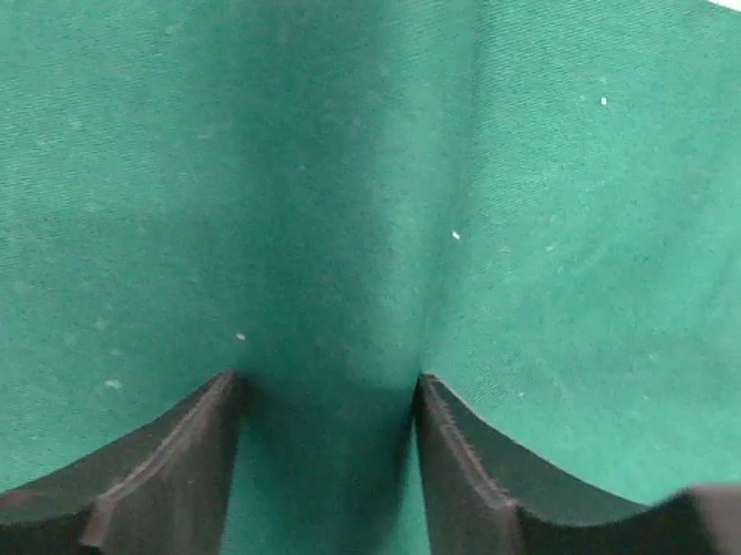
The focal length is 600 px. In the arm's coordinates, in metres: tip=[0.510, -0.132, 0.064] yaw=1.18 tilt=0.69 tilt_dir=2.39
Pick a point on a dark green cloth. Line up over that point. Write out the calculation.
Dark green cloth: pixel (329, 166)
Where the gripper would land: (320, 378)
Error right in the picture ≈ 0.005 m
Error up in the picture ≈ 0.054 m
Picture right, in the arm's axes = (cos(yaw), sin(yaw)) = (cos(1.18), sin(1.18)) = (0.381, 0.925)
Picture up, in the arm's axes = (-sin(yaw), cos(yaw)) = (-0.925, 0.381)
Move = error right × picture right + error up × picture up = 0.005 × (0.381, 0.925) + 0.054 × (-0.925, 0.381) = (-0.048, 0.025) m
Target = tip + move = (0.510, -0.132) + (-0.048, 0.025) = (0.462, -0.107) m
Length of the move = √((-0.048)² + 0.025²) = 0.054 m
Lined up before the move (within 0.02 m)? 0.054 ≥ 0.02, so no
